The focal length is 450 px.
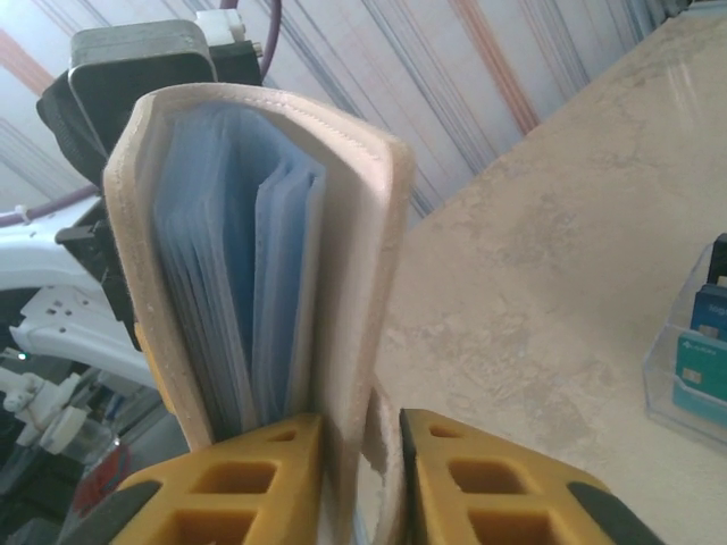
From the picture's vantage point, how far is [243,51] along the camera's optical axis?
15.0 centimetres

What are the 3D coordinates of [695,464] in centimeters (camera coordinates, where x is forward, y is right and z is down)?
(28.9, 21.8, 12.7)

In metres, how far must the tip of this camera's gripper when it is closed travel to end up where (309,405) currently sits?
0.01

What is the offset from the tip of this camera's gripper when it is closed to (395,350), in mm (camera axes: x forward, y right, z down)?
(455, 42, 65)

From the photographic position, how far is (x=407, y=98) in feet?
2.28

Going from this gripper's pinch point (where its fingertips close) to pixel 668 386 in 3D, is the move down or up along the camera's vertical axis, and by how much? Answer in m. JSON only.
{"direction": "down", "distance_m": 0.048}

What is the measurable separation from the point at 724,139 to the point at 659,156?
0.06m

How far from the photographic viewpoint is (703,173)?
0.44m

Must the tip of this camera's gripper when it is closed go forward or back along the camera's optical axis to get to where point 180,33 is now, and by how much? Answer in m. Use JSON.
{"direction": "forward", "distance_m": 0.047}

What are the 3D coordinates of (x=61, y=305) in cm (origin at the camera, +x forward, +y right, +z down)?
(42.9, -28.9, 3.5)

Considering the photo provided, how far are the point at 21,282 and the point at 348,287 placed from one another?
39.5 cm

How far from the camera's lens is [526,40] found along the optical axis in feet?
2.27

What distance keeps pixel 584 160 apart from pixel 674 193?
140mm

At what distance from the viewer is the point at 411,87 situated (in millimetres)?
689

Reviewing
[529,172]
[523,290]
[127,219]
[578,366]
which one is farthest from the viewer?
[529,172]

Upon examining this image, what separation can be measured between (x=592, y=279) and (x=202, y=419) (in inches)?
17.32

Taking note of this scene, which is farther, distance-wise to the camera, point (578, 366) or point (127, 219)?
point (578, 366)

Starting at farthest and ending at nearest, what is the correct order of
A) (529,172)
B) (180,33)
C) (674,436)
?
(529,172), (674,436), (180,33)

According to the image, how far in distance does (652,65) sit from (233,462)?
753 millimetres

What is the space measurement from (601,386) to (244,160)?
368 millimetres

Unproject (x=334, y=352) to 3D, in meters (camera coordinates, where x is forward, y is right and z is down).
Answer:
(0.078, -0.005, 0.014)

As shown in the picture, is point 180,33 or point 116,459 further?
point 116,459

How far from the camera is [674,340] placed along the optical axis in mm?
305

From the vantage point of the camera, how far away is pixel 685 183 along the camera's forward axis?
17.47 inches

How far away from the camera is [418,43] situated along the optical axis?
0.66 metres

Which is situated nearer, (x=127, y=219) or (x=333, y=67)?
(x=127, y=219)

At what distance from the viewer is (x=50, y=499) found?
1.81m
